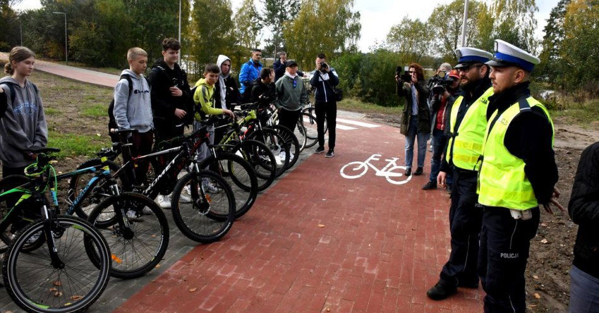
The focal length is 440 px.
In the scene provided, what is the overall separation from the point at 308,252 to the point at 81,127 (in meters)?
7.91

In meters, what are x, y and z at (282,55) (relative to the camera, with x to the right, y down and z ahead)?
(-0.43, -2.52, 11.01)

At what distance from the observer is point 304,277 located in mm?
4289

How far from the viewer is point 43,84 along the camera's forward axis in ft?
65.2

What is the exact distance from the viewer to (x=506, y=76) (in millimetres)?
3086

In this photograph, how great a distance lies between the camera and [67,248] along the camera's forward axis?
3721 millimetres

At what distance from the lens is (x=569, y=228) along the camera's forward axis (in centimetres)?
611

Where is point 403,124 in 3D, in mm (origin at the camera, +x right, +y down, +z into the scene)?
(1910, -586, 8086)

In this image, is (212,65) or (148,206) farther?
(212,65)

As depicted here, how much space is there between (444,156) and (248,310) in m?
2.36

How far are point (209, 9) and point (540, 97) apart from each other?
3108cm

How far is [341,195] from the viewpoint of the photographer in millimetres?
6969

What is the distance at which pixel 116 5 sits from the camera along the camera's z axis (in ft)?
145

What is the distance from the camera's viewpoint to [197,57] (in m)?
44.5

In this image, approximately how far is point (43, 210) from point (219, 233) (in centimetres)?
198

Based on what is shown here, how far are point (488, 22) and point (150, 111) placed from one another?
42046 millimetres

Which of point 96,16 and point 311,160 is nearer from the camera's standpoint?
point 311,160

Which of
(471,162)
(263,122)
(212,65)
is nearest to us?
(471,162)

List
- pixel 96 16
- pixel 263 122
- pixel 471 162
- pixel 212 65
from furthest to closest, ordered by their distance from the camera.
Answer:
pixel 96 16 > pixel 263 122 > pixel 212 65 > pixel 471 162

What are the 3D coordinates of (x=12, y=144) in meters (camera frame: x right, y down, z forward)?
(-2.85, -0.12, 4.37)

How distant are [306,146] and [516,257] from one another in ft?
23.5

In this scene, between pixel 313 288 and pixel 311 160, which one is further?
pixel 311 160

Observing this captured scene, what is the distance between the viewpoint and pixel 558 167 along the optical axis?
9.72 meters
